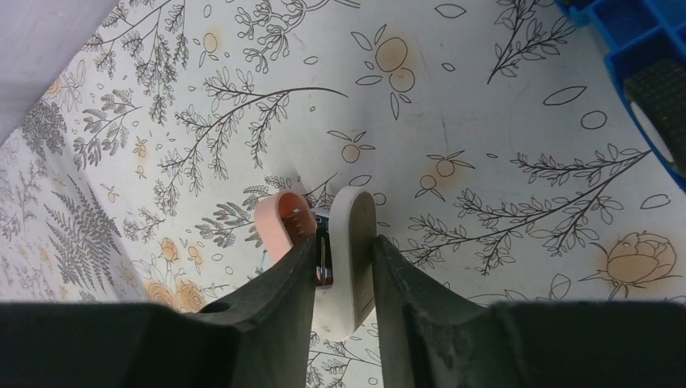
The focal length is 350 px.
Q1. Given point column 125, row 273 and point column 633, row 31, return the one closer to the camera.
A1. point column 633, row 31

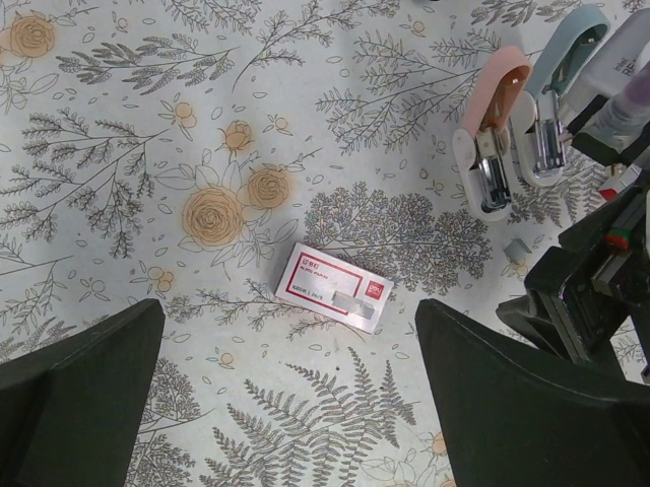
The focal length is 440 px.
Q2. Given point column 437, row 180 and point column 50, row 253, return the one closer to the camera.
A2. point column 50, row 253

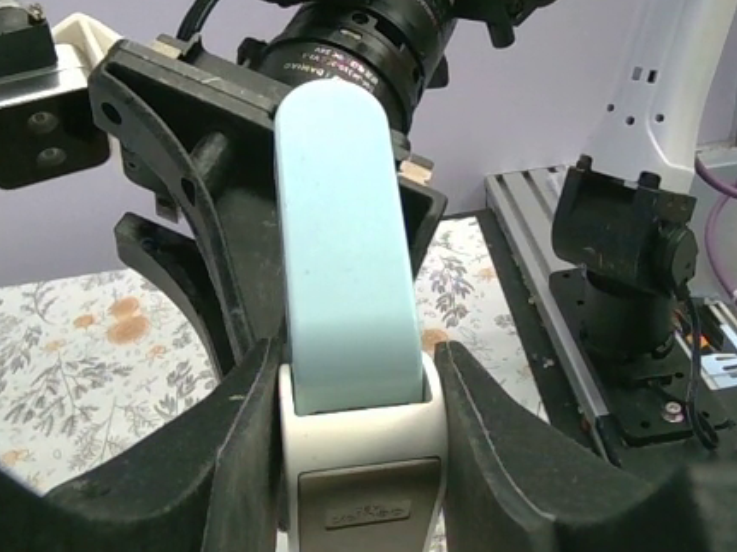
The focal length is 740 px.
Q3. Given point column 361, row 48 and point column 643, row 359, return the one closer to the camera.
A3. point column 361, row 48

